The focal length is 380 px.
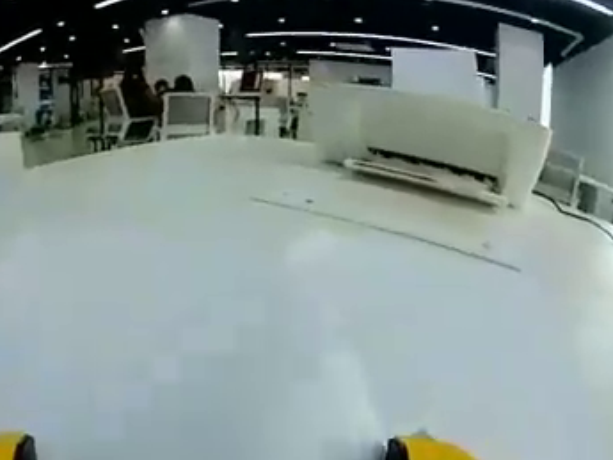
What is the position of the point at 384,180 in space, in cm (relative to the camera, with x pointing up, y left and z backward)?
(8.0, -12.6, -58.8)

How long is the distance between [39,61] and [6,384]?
5.834 m

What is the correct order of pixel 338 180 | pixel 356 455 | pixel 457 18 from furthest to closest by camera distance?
1. pixel 457 18
2. pixel 338 180
3. pixel 356 455

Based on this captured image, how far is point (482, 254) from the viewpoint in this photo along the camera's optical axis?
328mm

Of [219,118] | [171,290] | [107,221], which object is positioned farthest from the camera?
[219,118]

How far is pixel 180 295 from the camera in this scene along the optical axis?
0.205m

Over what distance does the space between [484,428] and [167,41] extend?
595.7 centimetres

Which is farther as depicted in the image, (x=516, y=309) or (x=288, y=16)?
(x=288, y=16)

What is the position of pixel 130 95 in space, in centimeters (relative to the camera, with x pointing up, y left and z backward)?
(128.4, 151.8, -300.0)

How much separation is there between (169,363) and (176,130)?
293.6cm

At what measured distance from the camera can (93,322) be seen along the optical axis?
16.7cm

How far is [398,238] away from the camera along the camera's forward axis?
33.8 cm

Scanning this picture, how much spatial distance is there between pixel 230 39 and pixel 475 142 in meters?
5.443

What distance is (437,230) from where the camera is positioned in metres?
0.379

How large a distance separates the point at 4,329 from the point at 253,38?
5.875 metres

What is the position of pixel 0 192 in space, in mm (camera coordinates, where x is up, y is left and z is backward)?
(66, 409, -388)

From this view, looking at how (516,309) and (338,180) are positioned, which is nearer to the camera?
(516,309)

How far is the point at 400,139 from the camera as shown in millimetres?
638

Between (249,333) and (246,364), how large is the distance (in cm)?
2.5

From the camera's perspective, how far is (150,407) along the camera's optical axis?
0.403ft

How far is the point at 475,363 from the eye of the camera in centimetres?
17.7

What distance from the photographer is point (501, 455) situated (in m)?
0.119

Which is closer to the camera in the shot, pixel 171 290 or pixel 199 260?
pixel 171 290
